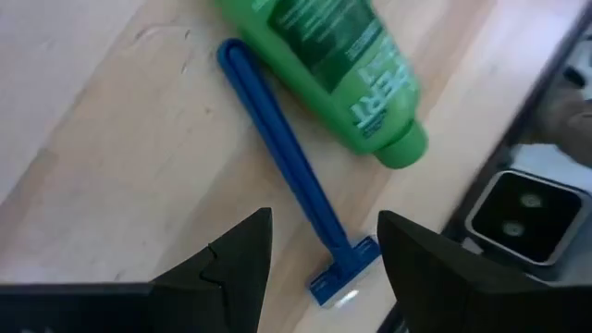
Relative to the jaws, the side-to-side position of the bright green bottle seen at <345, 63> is 0.004 m to the right.
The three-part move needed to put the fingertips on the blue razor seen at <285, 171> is 0.015 m to the left, 0.017 m up and 0.006 m forward.
